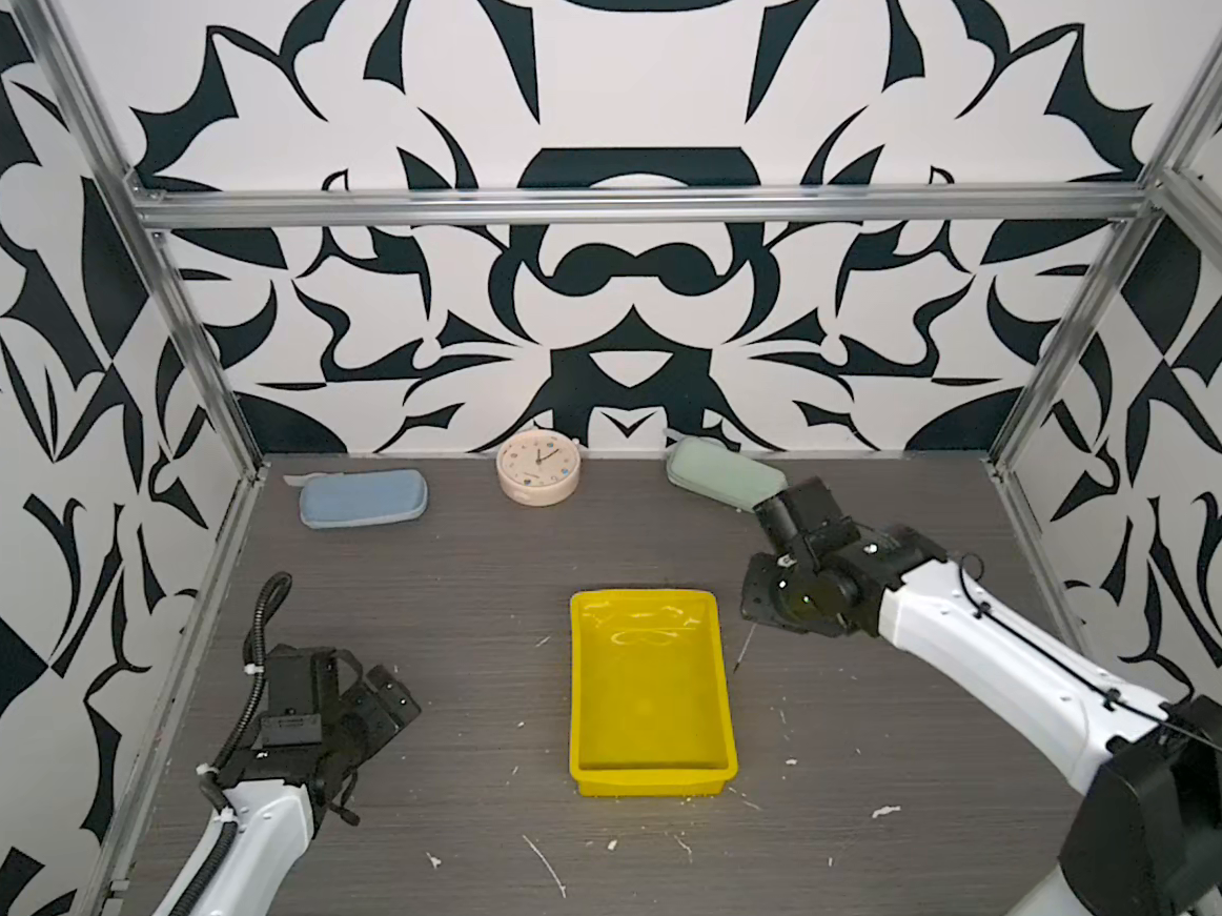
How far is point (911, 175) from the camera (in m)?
0.95
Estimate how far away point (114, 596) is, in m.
0.95
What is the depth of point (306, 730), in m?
0.67
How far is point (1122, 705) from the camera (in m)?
0.48
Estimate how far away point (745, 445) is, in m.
1.27
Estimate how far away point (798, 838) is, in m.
0.87
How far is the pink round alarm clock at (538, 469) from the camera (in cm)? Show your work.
Real size ~ 12.5 cm
Opposite edges: (496, 469), (581, 469)
Size in the image = 581 - 496 = 85 px
Focal length ~ 800 px
Depth = focal length * real size / size in the image = 800 * 12.5 / 85 = 117.6 cm
